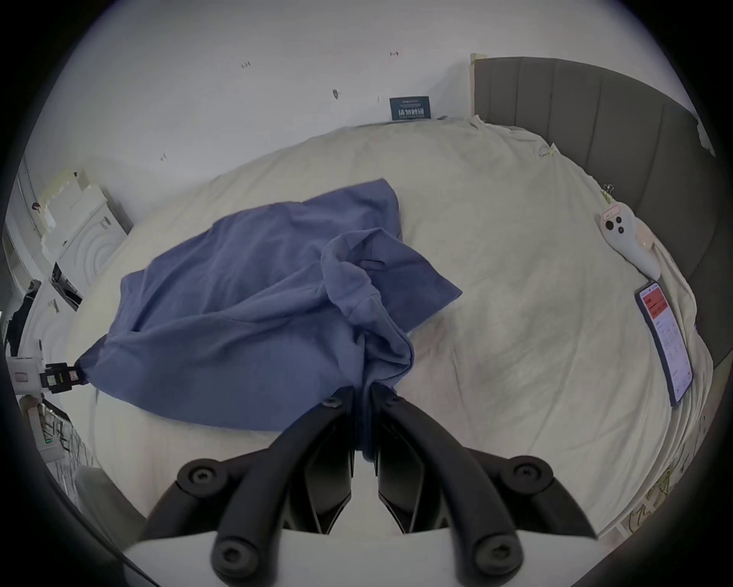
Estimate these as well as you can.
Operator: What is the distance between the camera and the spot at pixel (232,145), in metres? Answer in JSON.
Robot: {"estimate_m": 0.752}
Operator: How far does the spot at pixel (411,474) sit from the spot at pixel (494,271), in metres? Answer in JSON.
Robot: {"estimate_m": 0.192}
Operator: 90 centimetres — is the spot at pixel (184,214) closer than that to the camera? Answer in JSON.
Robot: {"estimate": true}
